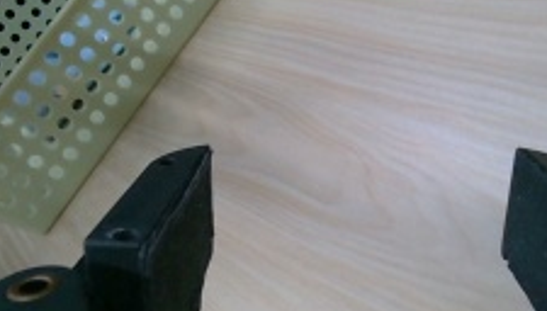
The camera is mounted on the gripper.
Query: From this vantage point, how far off is the surface at x=450, y=42? (Unit: cm) Just the number.
Result: 24.4
Query: Based on this photo, what's the distance between the surface at x=237, y=200 and the surface at x=385, y=149? (Unit: cm) Just the number.
Result: 8.5
Query: Depth to the surface at x=239, y=295, please. (Unit: cm) Just the number.
Result: 24.7
Query: what depth is the surface at x=137, y=168 at
(Unit: cm) Just the number.
Result: 34.8
Query: I want the one farther from the camera, the surface at x=237, y=200 or the surface at x=519, y=110.
Result: surface at x=237, y=200
